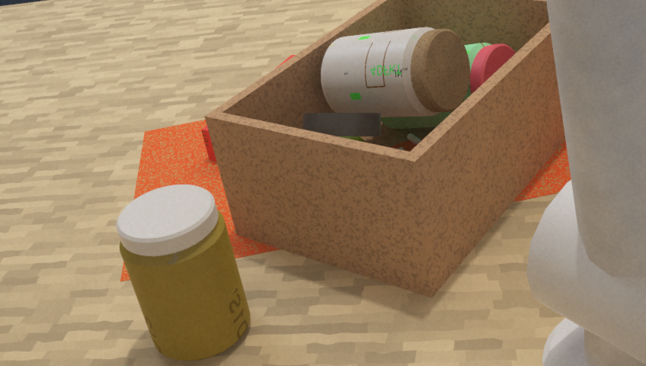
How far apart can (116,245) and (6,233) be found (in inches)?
5.13

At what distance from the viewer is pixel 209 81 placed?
103.4 centimetres

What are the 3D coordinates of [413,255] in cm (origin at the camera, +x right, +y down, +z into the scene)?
(6.6, 5.4, 60.5)

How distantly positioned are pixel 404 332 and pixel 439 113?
246mm

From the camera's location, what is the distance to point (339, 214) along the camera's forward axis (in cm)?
63.1

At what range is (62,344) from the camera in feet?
2.111

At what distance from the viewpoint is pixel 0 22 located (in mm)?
1399

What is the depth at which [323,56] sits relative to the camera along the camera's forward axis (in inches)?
30.05

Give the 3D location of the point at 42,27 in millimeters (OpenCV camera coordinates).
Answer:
(-458, -254, 1339)

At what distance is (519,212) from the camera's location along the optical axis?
2.267 ft

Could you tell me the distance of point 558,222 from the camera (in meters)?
0.451

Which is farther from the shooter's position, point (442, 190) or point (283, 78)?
point (283, 78)

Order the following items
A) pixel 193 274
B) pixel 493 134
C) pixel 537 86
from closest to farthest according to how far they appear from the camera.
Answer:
pixel 193 274 → pixel 493 134 → pixel 537 86

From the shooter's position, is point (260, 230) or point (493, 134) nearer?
point (493, 134)

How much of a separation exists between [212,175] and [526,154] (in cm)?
31.2

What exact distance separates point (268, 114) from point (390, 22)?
0.658 ft

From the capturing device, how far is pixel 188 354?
591 mm
